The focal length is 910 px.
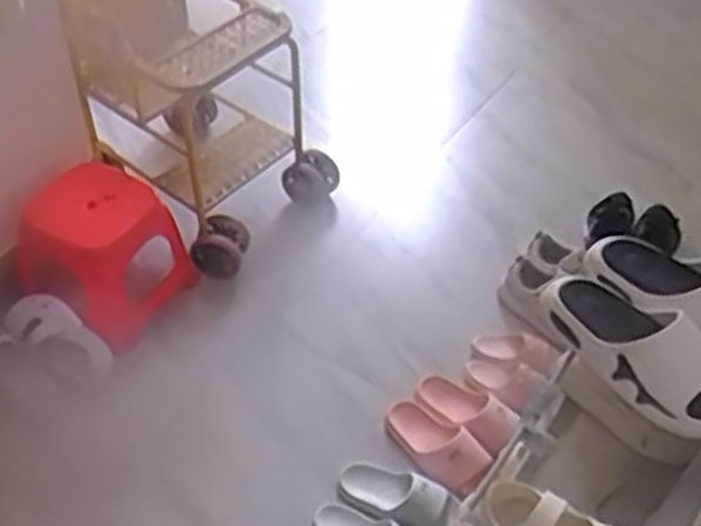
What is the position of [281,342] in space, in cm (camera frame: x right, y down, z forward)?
(-15.7, 18.0, 205.6)

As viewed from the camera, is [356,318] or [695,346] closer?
[695,346]

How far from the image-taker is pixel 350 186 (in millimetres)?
2738

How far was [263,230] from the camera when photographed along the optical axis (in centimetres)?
232.7

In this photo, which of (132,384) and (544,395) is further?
(132,384)

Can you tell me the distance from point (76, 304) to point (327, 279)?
59.8 centimetres

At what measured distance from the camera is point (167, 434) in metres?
1.872

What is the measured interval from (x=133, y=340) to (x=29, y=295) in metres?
0.245

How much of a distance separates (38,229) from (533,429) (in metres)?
1.251

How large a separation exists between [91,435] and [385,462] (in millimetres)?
599

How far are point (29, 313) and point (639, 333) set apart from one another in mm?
1252

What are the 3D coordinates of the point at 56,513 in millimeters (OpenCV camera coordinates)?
(-564, 481, 1718)

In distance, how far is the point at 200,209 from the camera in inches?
81.98

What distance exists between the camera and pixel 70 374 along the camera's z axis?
74.48 inches

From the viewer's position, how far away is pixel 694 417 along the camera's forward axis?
1.199 meters

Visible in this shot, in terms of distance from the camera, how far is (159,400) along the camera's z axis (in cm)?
192.3

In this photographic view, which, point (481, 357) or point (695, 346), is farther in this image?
point (481, 357)

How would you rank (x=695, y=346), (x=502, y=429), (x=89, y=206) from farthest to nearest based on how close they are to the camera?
(x=89, y=206) > (x=502, y=429) > (x=695, y=346)

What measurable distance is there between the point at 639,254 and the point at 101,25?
4.490 feet

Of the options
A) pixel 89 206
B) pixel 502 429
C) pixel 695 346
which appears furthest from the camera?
pixel 89 206

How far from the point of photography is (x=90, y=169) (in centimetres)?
205.1

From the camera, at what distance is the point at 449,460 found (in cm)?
175.5

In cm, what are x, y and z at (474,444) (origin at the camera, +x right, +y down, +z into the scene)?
(23.8, 35.0, 177.2)
